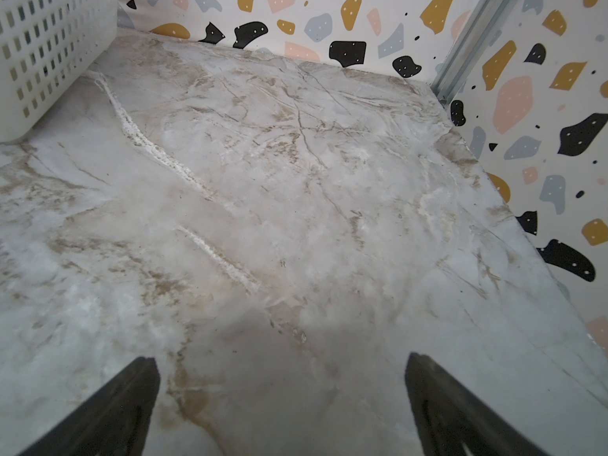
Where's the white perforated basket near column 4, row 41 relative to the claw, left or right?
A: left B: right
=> A
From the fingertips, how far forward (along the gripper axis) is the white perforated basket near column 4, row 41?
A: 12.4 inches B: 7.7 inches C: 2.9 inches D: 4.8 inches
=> D
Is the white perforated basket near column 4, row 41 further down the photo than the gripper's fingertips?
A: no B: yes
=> A
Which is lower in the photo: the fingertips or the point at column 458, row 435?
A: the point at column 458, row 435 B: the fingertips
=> A
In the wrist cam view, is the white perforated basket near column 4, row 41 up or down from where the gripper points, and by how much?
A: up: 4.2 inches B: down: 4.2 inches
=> A
